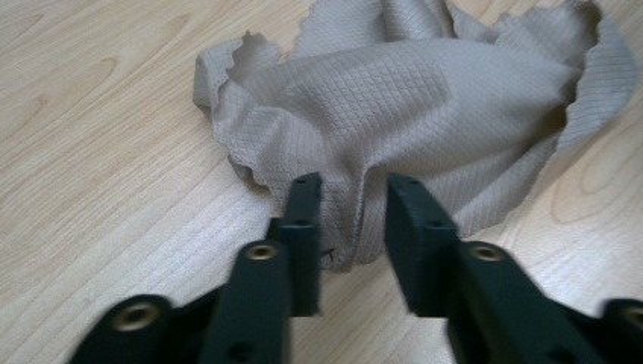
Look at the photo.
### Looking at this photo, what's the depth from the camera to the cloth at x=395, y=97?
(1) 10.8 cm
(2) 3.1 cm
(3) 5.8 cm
(1)

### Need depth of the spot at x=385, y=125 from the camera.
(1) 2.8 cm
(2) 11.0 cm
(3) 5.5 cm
(2)

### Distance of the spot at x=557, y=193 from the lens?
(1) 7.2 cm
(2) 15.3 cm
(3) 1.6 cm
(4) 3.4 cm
(2)

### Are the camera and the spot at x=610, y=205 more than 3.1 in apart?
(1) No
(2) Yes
(2)

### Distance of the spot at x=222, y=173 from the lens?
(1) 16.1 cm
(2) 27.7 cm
(1)

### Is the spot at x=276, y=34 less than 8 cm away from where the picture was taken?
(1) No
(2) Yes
(1)

